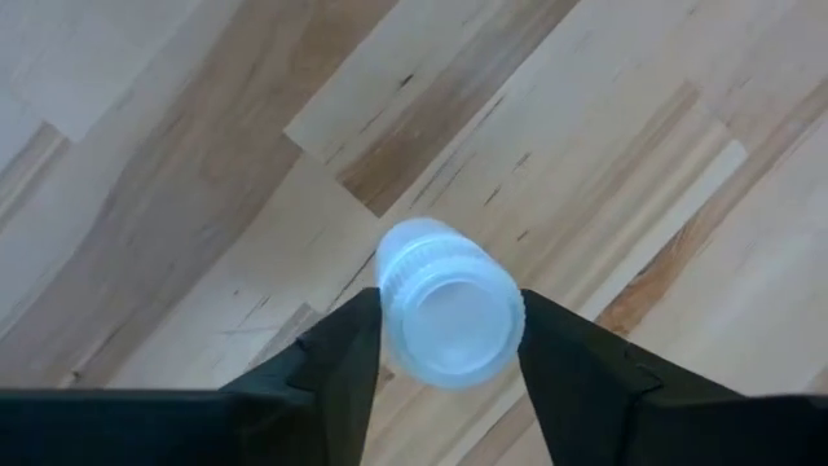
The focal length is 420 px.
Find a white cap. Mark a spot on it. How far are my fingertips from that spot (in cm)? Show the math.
Where the fingertips would meet: at (455, 310), depth ≈ 11.0 cm
White cap: at (453, 302), depth ≈ 9.1 cm
Ahead = object depth − fingertip depth = 9.1 − 11.0 = -1.9 cm
Right of the fingertips ≈ -0.2 cm
Down from the fingertips ≈ -0.5 cm
Straight-line distance = √(ahead² + right² + down²) = √((-1.9)² + (-0.2)² + (-0.5)²) = 2.0 cm
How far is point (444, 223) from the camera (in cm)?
14.5
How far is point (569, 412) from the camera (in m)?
0.077
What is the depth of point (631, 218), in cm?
15.4
